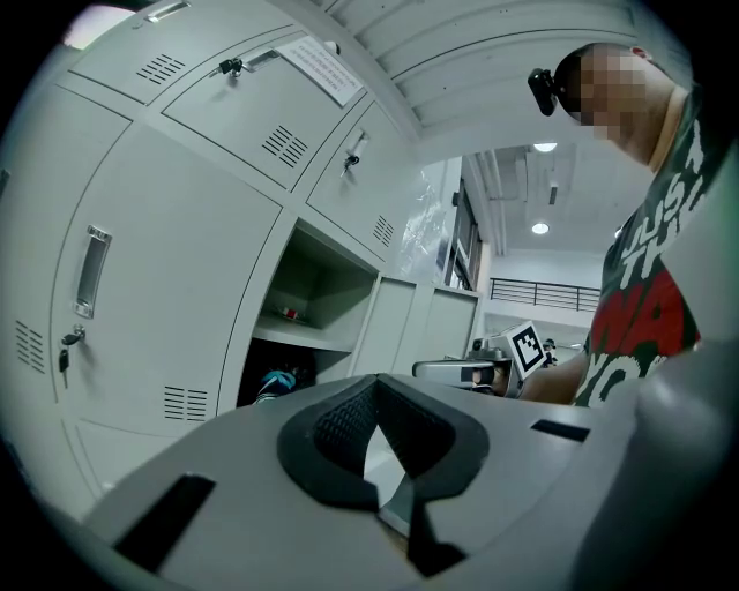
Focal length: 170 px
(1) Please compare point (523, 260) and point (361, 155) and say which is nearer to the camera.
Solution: Point (361, 155).
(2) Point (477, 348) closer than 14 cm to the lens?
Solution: No.
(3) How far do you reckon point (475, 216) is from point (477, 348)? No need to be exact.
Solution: 566 cm.
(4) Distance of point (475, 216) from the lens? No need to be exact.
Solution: 449 cm.
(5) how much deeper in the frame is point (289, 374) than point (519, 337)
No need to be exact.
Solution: 21 cm.
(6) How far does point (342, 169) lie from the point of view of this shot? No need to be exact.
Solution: 33 cm.
